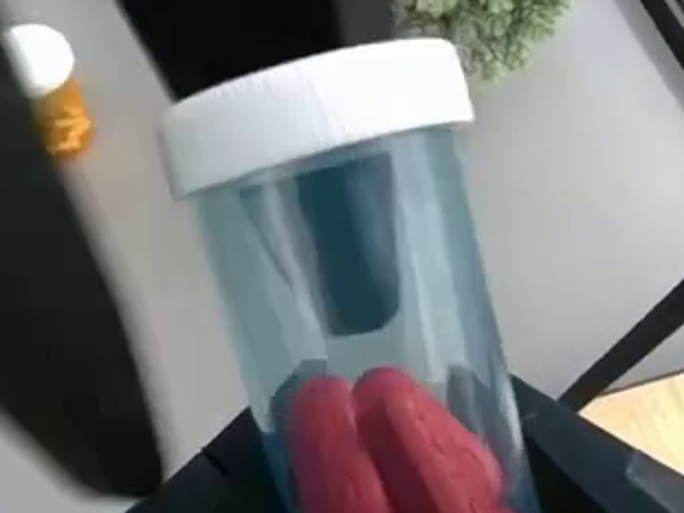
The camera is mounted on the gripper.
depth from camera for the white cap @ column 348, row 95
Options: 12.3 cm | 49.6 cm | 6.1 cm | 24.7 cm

6.1 cm

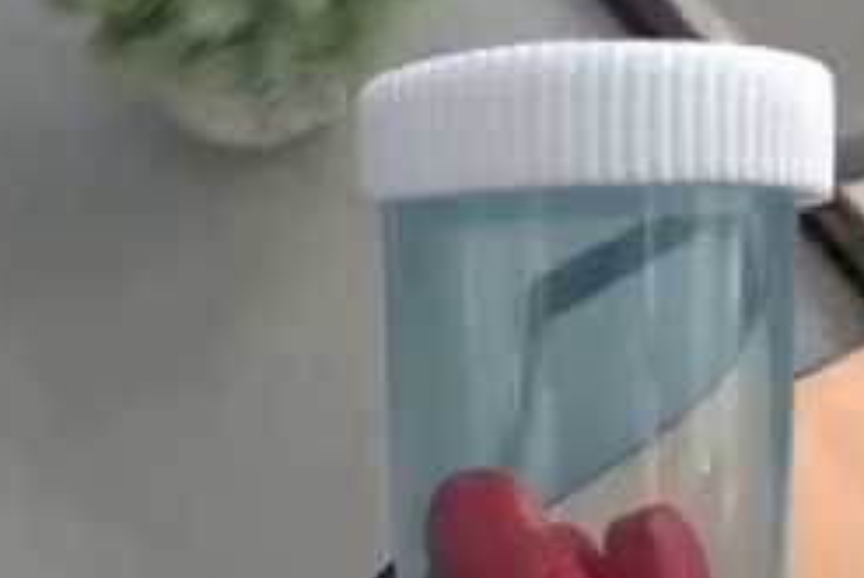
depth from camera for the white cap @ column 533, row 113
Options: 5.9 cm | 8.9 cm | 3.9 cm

5.9 cm

